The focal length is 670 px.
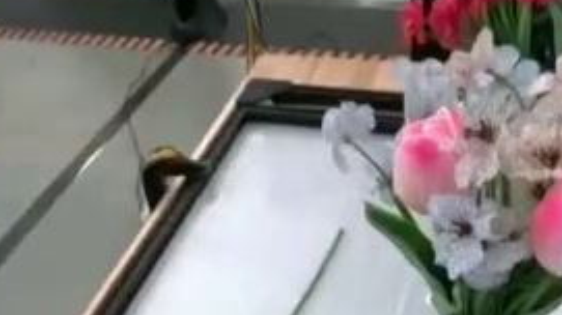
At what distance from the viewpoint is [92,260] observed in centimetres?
200.0

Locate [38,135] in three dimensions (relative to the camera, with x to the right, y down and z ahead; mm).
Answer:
(-936, -79, 2619)

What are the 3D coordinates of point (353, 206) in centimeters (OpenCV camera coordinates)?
(7.9, 5.5, 73.5)

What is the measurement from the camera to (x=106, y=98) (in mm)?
2775

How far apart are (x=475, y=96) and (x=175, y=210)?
0.512 metres

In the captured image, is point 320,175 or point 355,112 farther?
point 320,175

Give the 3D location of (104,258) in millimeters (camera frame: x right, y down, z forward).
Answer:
(-531, 305, 2001)

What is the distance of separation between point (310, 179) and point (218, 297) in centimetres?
19.7

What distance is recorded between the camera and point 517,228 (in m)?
0.259

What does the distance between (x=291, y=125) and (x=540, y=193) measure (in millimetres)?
631

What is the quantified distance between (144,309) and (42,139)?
2.103 metres

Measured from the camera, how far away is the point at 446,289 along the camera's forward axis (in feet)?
1.068

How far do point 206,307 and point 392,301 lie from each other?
17.8 centimetres

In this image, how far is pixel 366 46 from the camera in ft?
9.178

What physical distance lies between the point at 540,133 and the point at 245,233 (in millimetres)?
492

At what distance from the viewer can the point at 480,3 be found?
0.513 m

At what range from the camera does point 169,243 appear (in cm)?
71.9

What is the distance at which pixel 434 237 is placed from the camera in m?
0.280

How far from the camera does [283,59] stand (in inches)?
39.55
